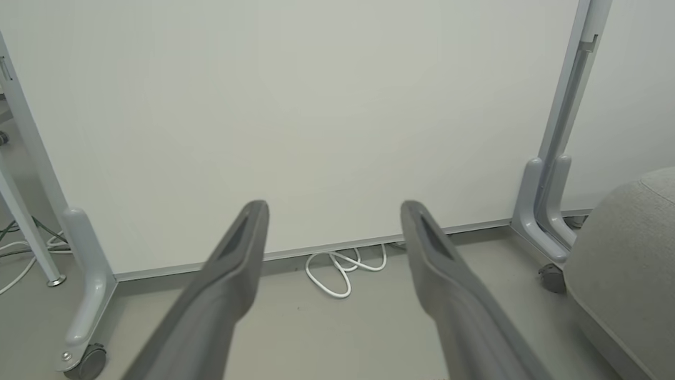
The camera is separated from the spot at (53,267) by 82.1 cm.
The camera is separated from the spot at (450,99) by 67.6 cm.
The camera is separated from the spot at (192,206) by 69.0 cm.
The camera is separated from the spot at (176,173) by 65.0 cm.
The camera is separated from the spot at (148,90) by 57.3 cm.
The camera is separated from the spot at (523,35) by 63.9 cm.
